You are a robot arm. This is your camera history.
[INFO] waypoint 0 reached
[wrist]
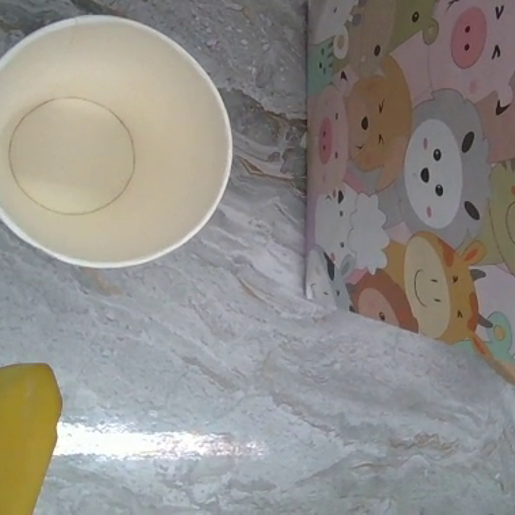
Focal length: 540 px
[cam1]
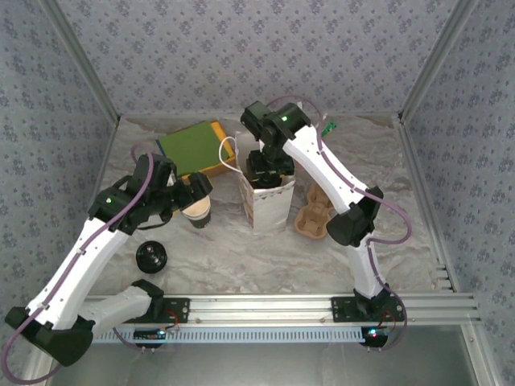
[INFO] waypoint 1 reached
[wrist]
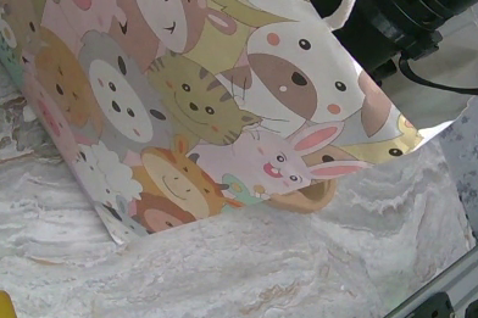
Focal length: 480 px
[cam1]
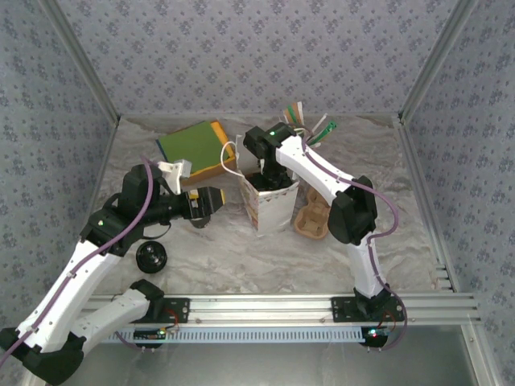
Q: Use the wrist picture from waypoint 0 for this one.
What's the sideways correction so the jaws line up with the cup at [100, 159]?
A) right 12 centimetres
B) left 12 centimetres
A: B) left 12 centimetres
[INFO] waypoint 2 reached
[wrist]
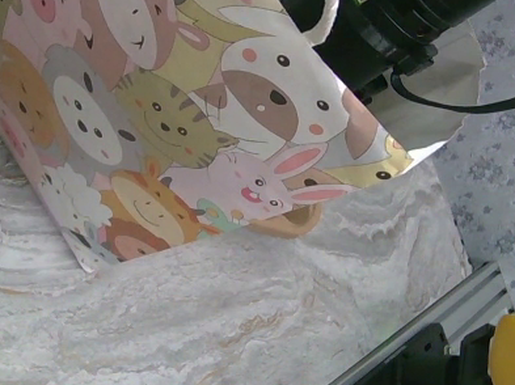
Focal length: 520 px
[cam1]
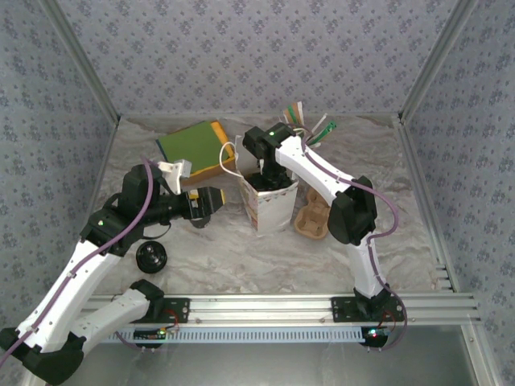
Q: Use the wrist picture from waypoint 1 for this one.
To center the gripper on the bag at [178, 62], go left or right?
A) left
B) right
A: A) left
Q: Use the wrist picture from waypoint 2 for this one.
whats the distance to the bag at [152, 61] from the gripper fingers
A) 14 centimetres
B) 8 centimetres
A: A) 14 centimetres
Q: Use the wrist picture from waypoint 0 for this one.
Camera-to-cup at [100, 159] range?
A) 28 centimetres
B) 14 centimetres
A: A) 28 centimetres
